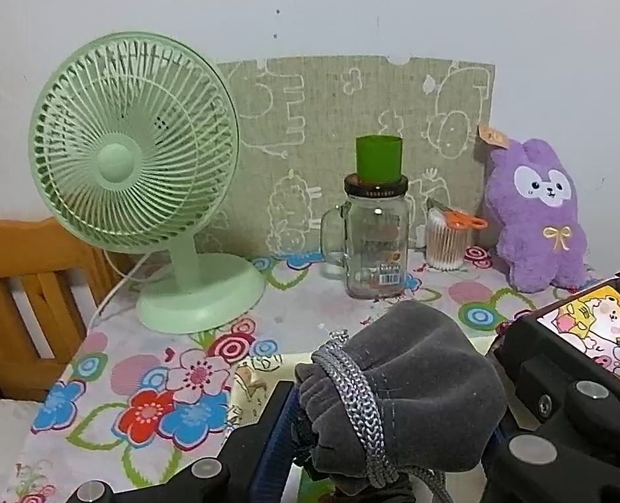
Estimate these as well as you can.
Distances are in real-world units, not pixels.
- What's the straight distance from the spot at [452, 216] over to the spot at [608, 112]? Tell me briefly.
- Looks like 343 mm.
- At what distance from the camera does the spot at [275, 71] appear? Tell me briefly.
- Its depth is about 503 mm.
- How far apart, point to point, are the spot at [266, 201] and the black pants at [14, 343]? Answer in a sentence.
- I don't see the black pants anywhere in the frame.
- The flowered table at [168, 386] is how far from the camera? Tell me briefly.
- I'd say 364 mm.
